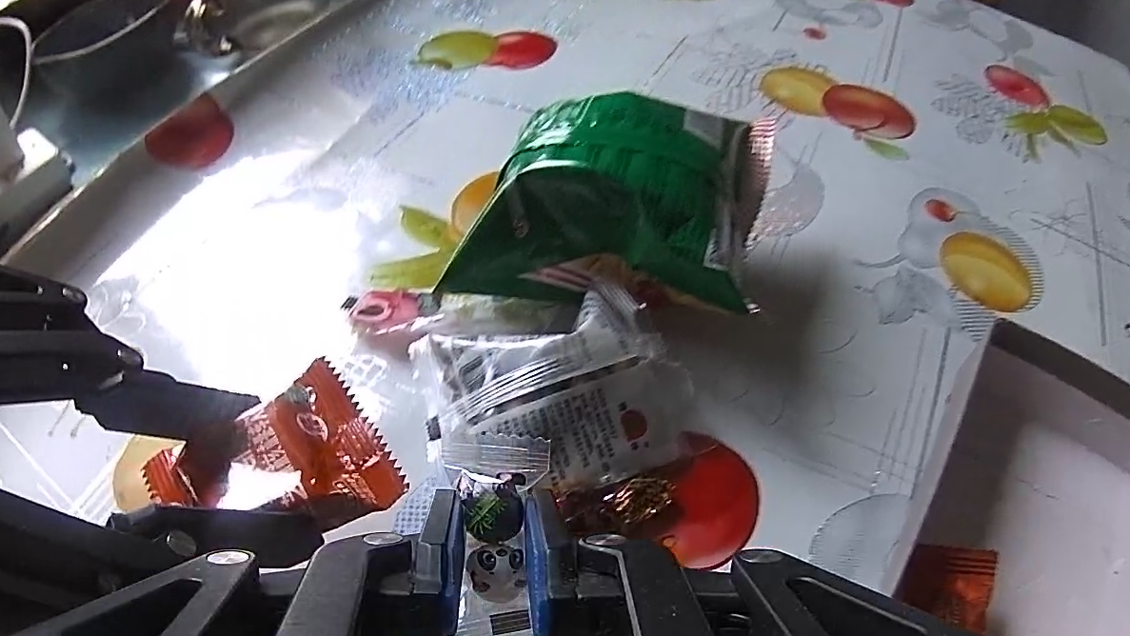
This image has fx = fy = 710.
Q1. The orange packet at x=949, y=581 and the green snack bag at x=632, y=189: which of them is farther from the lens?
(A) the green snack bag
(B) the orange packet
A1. (A)

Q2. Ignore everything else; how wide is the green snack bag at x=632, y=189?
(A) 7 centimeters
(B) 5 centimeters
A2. (A)

